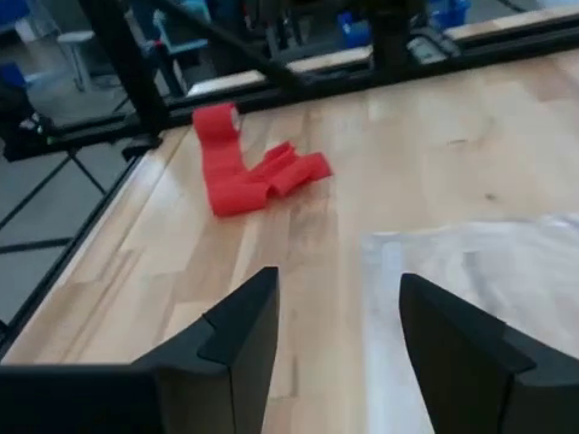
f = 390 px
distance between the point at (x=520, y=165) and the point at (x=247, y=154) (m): 0.288
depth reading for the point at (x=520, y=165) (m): 0.330
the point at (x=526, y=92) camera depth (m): 0.419
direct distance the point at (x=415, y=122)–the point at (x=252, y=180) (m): 0.193
